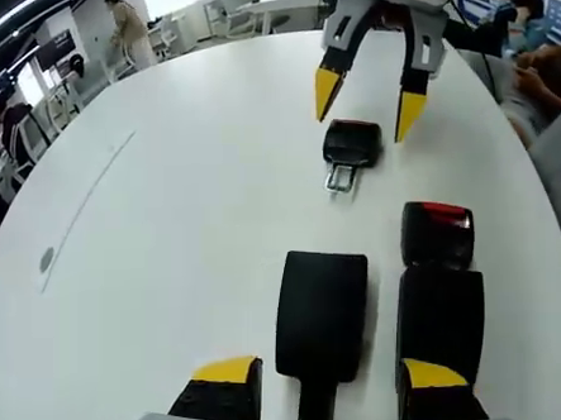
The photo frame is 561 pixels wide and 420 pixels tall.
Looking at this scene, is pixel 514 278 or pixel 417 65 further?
pixel 417 65

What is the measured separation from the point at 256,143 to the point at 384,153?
13.5 centimetres

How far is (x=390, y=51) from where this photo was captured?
0.409 metres

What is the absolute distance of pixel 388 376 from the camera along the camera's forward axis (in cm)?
13.0

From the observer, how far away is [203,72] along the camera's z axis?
0.493 metres

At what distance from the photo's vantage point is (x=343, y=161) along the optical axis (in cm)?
22.8

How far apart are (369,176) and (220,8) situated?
412.4 centimetres

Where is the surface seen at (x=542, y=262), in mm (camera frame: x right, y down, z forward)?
(212, 40, 137)

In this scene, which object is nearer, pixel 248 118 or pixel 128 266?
pixel 128 266

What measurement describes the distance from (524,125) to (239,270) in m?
0.802

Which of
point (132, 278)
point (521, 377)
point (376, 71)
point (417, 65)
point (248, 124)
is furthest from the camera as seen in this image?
point (376, 71)

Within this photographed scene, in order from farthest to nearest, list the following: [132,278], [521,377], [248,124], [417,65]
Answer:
1. [248,124]
2. [132,278]
3. [417,65]
4. [521,377]

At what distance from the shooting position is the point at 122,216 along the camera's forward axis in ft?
0.884

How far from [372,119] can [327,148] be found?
9.0 cm

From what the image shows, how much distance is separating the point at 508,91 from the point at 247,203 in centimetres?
98.3

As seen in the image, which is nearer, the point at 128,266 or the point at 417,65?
the point at 417,65

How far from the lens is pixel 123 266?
0.226 m

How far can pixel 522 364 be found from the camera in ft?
0.333

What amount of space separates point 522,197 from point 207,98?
44.3cm

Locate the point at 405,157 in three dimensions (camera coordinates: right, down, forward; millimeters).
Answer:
(118, -52, 233)

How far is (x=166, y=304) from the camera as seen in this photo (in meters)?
0.193

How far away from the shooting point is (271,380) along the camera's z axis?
0.475 ft

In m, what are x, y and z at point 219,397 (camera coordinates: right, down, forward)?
(-0.022, 0.059, 0.070)
